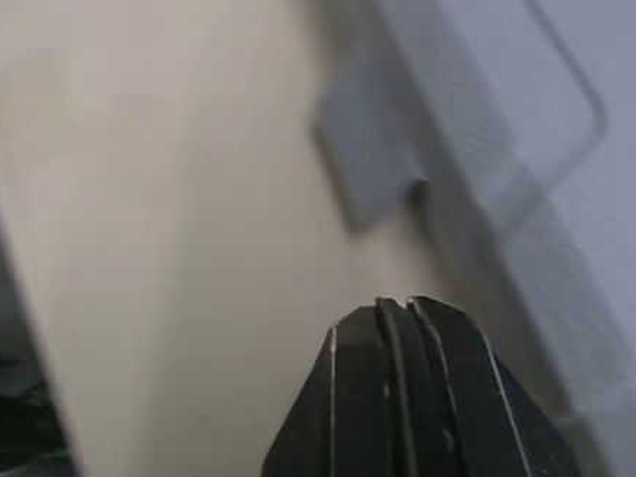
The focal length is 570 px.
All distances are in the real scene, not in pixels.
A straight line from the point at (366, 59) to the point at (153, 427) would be 3.9 inches long.
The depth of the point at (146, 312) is 5.9 inches.
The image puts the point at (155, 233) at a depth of 6.3 inches.
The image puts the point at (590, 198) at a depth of 3.5 inches.
